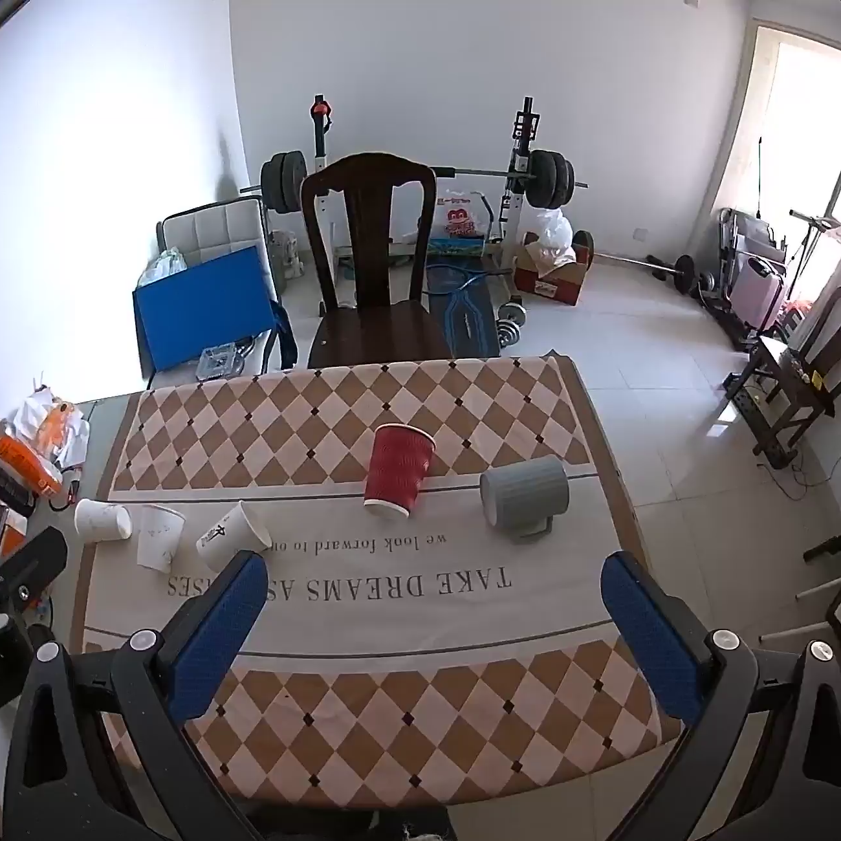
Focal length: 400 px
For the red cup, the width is 8 cm.
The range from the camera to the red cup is 53 cm.
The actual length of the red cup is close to 12 cm.
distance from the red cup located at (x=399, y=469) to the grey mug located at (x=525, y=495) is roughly 17 cm
